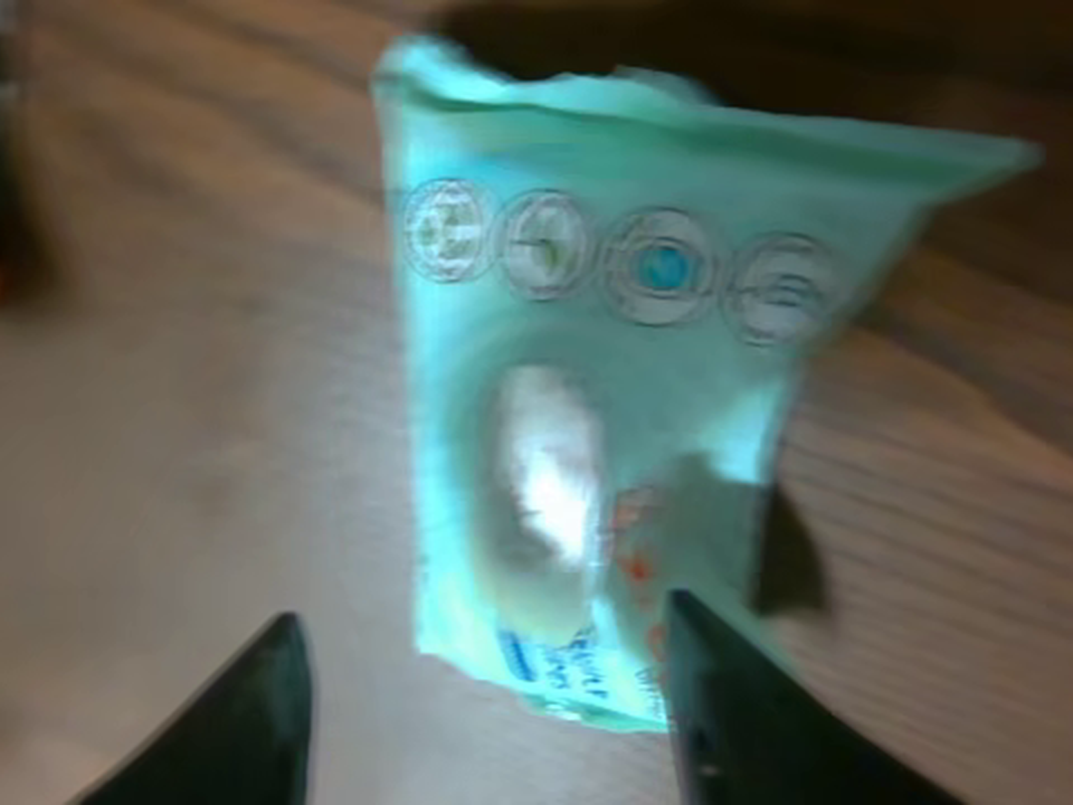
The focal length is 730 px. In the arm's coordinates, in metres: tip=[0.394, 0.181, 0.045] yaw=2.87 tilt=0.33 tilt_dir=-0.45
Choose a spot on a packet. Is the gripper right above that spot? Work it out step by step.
Packet: pixel (620, 381)
Where the gripper would land: (505, 585)
Error right in the picture ≈ 0.014 m
Error up in the picture ≈ 0.034 m
Picture right, in the arm's axes = (cos(yaw), sin(yaw)) = (cos(2.87), sin(2.87)) = (-0.963, 0.268)
Picture up, in the arm's axes = (-sin(yaw), cos(yaw)) = (-0.268, -0.963)
Move = error right × picture right + error up × picture up = 0.014 × (-0.963, 0.268) + 0.034 × (-0.268, -0.963) = (-0.023, -0.029) m
Target = tip + move = (0.394, 0.181) + (-0.023, -0.029) = (0.371, 0.152) m
Length of the move = √((-0.023)² + (-0.029)²) = 0.037 m
Lined up (within 0.02 m)? 0.037 ≥ 0.02, so no
